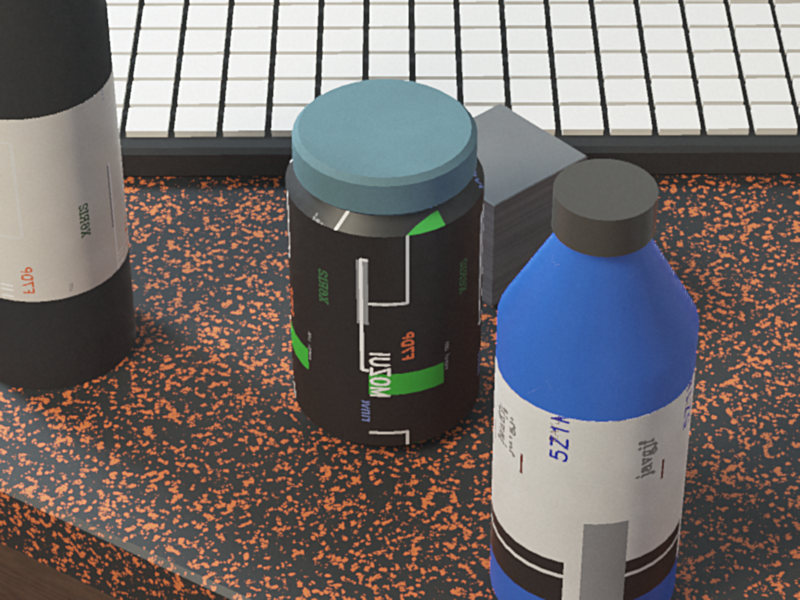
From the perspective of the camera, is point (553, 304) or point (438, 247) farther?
point (438, 247)

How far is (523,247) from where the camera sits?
0.90 meters

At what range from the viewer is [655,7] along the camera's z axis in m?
1.04

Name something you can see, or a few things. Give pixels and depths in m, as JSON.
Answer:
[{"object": "jar", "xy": [385, 261], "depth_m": 0.791}]

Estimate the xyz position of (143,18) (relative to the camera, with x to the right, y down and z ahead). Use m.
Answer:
(-0.107, -0.118, 1.033)

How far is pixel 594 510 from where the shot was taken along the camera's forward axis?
742 mm

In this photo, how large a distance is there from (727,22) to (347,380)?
0.960ft

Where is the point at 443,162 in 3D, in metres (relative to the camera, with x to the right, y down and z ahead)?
(0.014, -0.044, 0.782)

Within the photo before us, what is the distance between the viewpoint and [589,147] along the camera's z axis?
3.164ft

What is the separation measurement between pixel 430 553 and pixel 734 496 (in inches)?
4.16

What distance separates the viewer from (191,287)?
0.92 m

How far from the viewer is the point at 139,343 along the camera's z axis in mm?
892

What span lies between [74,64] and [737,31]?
0.34 metres

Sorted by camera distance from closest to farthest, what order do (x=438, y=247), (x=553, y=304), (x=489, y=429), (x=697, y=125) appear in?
(x=553, y=304) → (x=438, y=247) → (x=489, y=429) → (x=697, y=125)

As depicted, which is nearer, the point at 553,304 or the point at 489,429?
the point at 553,304

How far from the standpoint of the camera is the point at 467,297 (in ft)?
2.69

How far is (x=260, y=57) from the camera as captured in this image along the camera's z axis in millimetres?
1009

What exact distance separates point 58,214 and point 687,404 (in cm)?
22.7
